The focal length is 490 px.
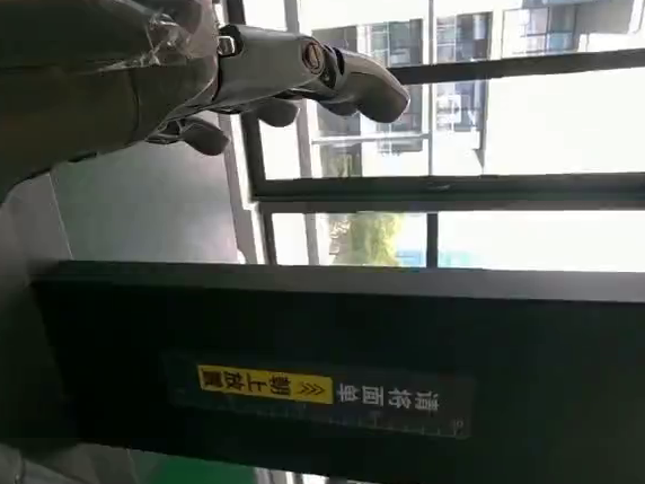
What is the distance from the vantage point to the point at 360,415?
0.307m

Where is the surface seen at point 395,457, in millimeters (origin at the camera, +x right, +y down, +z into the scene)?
(46, 138, 313)

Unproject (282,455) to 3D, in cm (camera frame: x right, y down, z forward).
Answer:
(-2.9, 15.0, 33.7)

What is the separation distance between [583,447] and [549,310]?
0.088m

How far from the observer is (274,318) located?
0.296 meters

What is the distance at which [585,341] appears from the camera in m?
0.256

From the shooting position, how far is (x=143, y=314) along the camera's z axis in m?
0.321

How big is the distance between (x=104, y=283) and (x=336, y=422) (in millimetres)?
181

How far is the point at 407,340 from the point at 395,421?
0.195 feet

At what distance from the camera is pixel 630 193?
217.1cm

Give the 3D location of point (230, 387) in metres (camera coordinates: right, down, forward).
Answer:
(-0.063, 0.099, 0.325)

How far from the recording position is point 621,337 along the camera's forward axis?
25.1cm

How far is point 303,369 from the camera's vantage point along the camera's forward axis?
304 millimetres

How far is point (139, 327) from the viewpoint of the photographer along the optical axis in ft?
1.070

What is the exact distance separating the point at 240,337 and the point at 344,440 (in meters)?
0.096

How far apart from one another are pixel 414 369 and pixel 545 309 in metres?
0.079

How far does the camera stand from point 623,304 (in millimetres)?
246

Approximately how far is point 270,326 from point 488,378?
13.0cm
